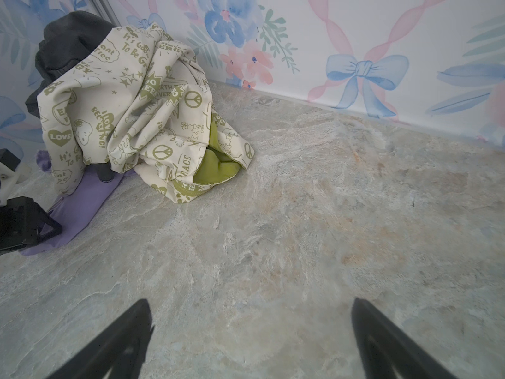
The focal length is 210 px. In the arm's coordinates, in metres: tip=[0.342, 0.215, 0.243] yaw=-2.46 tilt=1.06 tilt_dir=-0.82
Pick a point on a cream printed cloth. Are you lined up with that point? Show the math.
Cream printed cloth: pixel (126, 112)
Where the gripper would land, going straight down: (269, 329)
Offset right in the image ≈ -0.207 m
Offset up in the image ≈ 0.272 m
Image right, in the arm's axes = (cos(yaw), sin(yaw)) = (cos(-2.46), sin(-2.46)) = (-0.777, -0.630)
Image up, in the arm's axes = (-sin(yaw), cos(yaw)) = (0.630, -0.777)
Move = offset right × image right + offset up × image up = -0.207 × (-0.777, -0.630) + 0.272 × (0.630, -0.777) = (0.332, -0.081) m
New position = tip + move = (0.342, 0.215) + (0.332, -0.081) = (0.674, 0.134) m
Length of the move = √(0.332² + (-0.081)²) = 0.342 m
Lined up (within 0.02 m)? 0.342 ≥ 0.02, so no
